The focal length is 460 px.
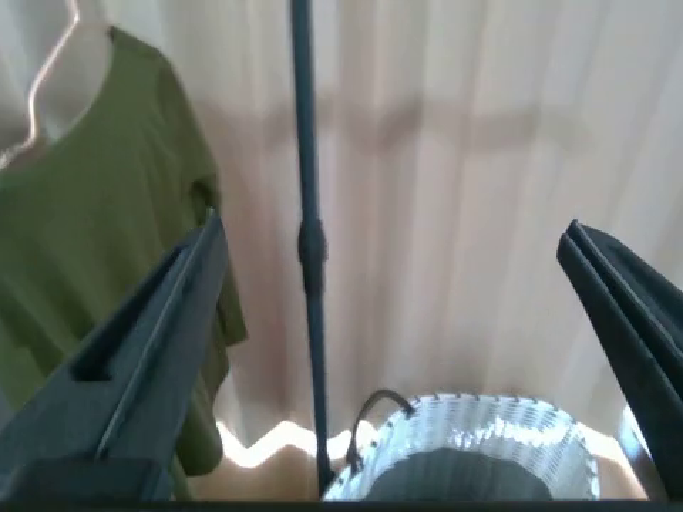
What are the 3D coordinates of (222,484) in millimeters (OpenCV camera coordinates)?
(-275, 532, 1079)

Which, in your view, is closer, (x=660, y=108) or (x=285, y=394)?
(x=660, y=108)

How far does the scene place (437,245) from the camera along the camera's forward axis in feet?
2.980

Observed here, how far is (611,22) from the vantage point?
2.196ft

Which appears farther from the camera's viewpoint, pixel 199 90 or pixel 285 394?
pixel 285 394

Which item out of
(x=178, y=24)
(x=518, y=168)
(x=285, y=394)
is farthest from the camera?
(x=285, y=394)

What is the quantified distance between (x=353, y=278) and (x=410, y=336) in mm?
241

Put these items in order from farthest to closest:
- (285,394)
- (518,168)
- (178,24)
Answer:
(285,394) → (518,168) → (178,24)

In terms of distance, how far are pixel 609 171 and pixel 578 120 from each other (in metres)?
0.117

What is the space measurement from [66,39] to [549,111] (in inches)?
28.13

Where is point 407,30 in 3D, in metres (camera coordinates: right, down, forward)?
(0.094, -0.321, 0.652)

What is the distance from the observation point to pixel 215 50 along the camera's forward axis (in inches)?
24.36

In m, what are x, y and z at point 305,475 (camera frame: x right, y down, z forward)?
(-0.085, 0.522, 1.093)

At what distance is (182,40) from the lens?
1.986 feet

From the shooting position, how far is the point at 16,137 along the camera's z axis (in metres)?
0.654

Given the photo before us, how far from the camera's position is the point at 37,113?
25.01 inches

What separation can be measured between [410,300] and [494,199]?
28.0cm

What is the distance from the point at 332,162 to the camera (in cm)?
76.0

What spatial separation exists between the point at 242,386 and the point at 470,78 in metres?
0.810

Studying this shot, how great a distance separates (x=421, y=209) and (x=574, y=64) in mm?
340

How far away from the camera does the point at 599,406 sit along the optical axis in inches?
44.56

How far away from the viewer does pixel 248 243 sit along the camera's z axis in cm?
82.7

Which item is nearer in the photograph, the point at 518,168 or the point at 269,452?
the point at 518,168
